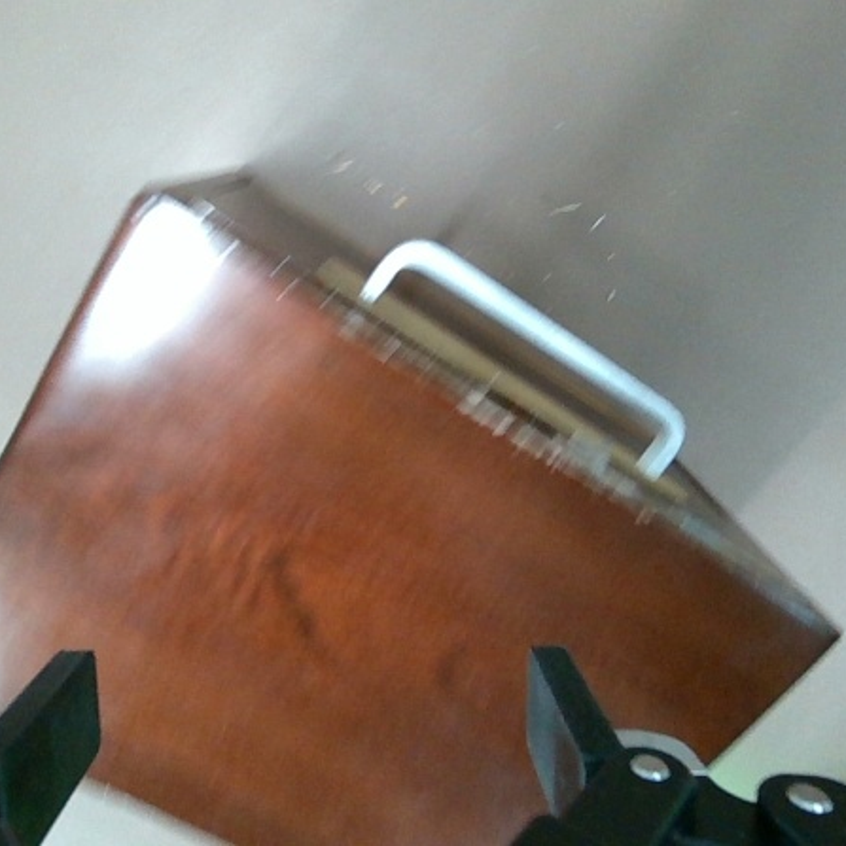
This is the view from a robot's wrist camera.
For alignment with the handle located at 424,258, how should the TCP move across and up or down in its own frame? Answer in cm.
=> Right: 3.7 cm, up: 10.9 cm
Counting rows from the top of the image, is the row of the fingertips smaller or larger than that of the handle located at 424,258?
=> Larger
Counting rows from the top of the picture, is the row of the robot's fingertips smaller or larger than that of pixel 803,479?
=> Larger
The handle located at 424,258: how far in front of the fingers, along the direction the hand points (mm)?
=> Around 161 mm
